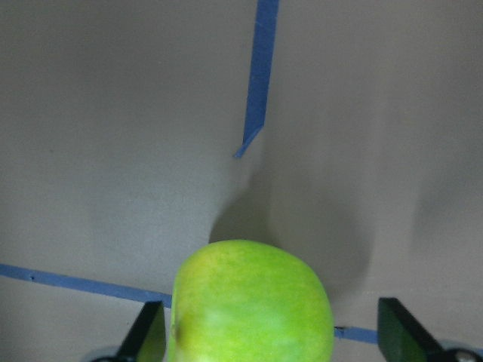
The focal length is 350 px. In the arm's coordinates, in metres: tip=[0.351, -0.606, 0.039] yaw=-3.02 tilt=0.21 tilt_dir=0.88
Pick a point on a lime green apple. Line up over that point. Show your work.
Lime green apple: pixel (250, 303)
Spot straight below the gripper: (268, 307)
Gap right in the picture: about -0.008 m
Gap up in the picture: about 0.001 m
Picture right, in the arm's axes = (cos(yaw), sin(yaw)) = (cos(-3.02), sin(-3.02)) = (-0.993, -0.121)
Picture up, in the arm's axes = (-sin(yaw), cos(yaw)) = (0.121, -0.993)
Move = gap right * picture right + gap up * picture up = -0.008 * (-0.993, -0.121) + 0.001 * (0.121, -0.993) = (0.008, 0.000) m
Goal = tip + move = (0.351, -0.606) + (0.008, 0.000) = (0.359, -0.606) m
Distance to move = sqrt(0.008^2 + 0.000^2) = 0.008 m
Lined up before the move (within 0.02 m)? 0.008 < 0.02, so yes
